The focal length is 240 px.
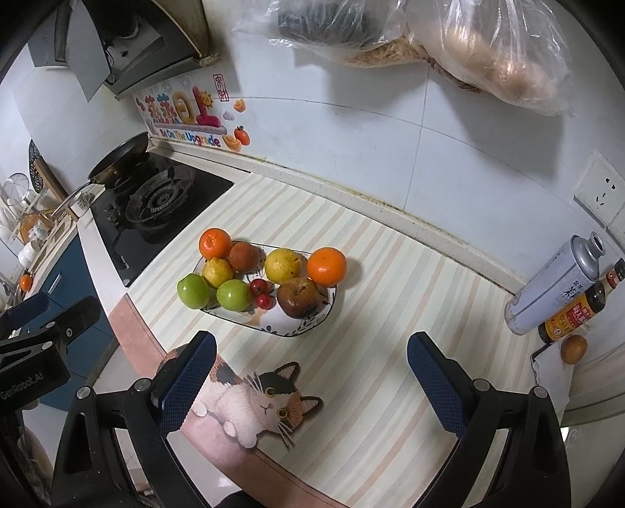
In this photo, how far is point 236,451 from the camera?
27.8 cm

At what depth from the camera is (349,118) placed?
354mm

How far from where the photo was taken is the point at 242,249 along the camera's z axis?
1.351ft

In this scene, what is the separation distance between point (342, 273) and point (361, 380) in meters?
0.168

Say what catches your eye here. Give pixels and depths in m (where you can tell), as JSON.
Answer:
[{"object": "spray can", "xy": [554, 285]}, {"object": "patterned oval plate", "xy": [281, 331], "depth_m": 0.361}, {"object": "lone orange fruit", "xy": [25, 283]}, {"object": "sauce bottle", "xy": [582, 308]}, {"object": "gas stove", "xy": [156, 203], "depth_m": 0.595}]

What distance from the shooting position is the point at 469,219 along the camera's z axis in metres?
0.350

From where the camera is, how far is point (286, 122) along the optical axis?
43.9 cm

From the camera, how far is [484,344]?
0.328 meters

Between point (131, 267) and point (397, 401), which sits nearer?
point (397, 401)

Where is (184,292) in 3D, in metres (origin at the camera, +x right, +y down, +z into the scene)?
(-0.207, 0.044, 0.356)

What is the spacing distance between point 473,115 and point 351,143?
22.8 cm

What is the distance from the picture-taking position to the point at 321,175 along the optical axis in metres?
0.510

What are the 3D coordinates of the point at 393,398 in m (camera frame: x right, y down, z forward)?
(0.124, 0.200, 0.309)

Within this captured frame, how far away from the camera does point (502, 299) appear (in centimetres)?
36.5

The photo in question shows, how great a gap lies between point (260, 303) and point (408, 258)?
0.286m

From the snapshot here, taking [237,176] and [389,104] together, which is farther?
[237,176]

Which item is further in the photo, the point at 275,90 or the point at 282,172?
the point at 282,172

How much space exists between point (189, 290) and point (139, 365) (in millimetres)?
215
